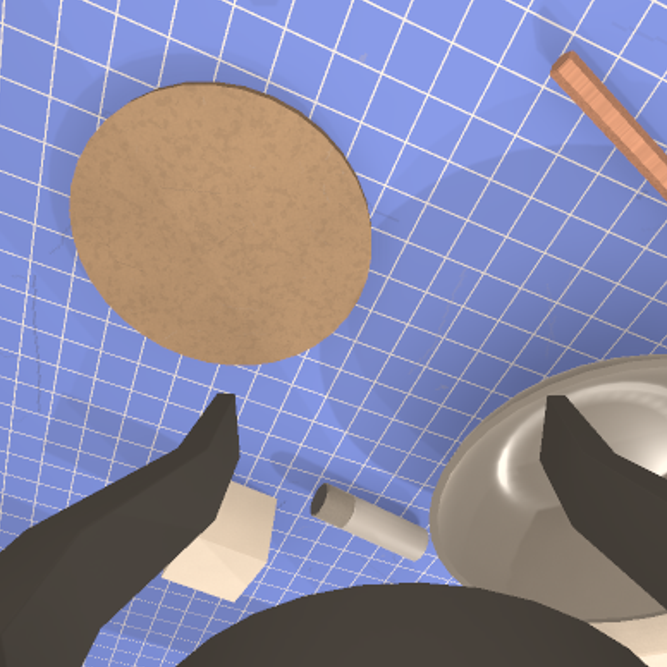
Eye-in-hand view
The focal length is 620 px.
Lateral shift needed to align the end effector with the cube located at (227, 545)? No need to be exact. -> Left by 0.06 meters.
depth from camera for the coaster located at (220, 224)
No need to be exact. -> 0.18 meters.
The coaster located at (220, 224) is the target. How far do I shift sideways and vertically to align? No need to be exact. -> Left by 0.05 meters / up by 0.04 meters.
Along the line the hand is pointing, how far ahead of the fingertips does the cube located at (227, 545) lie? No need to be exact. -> 0.04 meters.
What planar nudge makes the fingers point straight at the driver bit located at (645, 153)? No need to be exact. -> Right by 0.07 meters / up by 0.07 meters.
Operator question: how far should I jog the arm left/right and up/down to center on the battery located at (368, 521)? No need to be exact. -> Left by 0.00 meters / down by 0.08 meters.
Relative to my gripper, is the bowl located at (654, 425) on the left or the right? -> Right.
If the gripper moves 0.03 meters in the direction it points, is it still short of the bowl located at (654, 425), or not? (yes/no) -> Yes.
